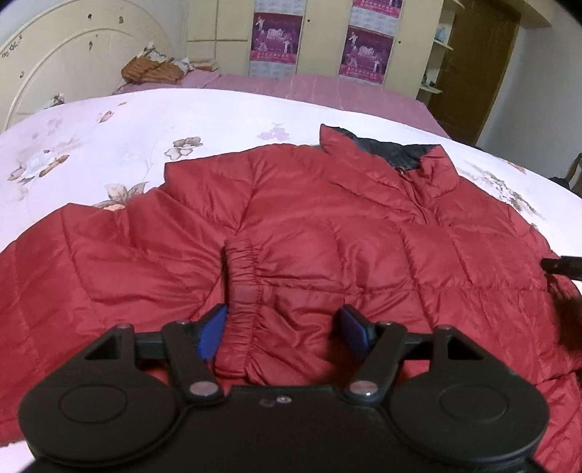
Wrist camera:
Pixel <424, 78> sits 201.5cm from the camera.
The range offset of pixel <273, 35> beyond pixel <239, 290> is 148.1cm.
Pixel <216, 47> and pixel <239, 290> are 231.7cm apart.
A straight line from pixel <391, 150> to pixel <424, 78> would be 257.4cm long.
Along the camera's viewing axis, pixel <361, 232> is 18.8cm out.
